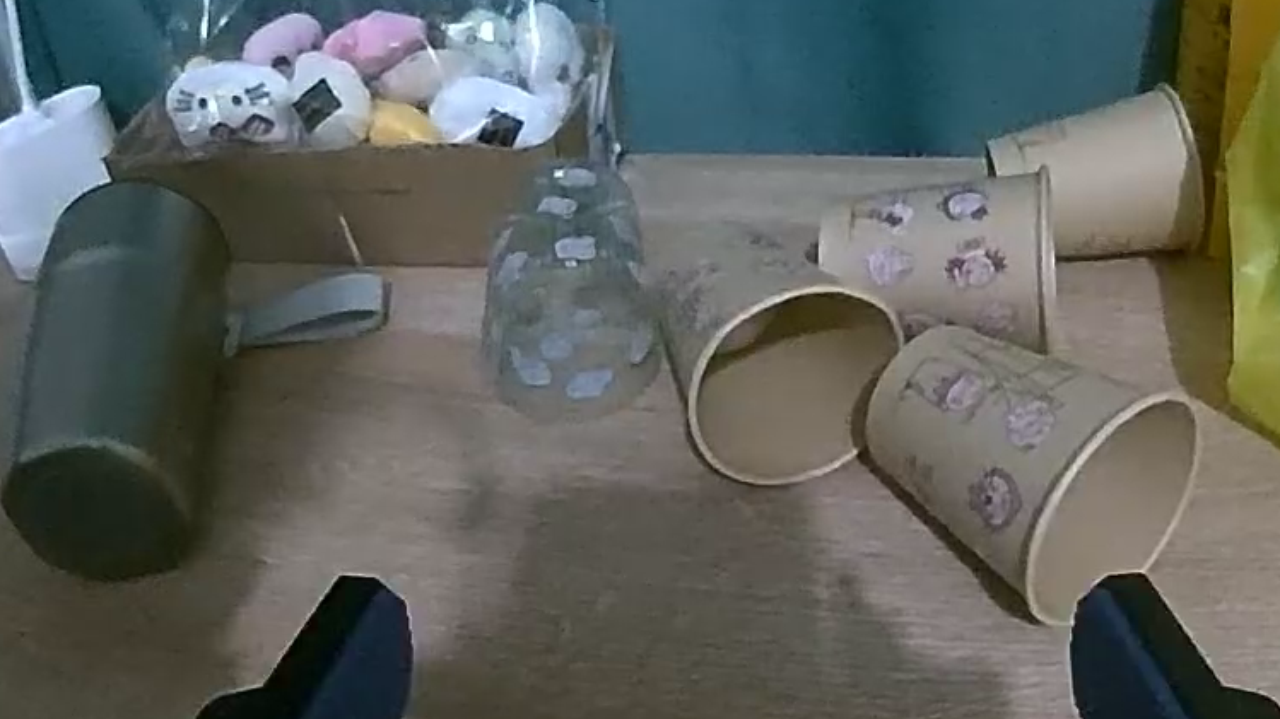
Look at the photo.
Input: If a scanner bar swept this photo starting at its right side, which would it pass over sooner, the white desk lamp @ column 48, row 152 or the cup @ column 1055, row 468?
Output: the cup
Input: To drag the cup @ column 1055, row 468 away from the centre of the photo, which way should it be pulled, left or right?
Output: right
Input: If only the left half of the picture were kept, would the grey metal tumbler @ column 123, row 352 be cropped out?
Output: no
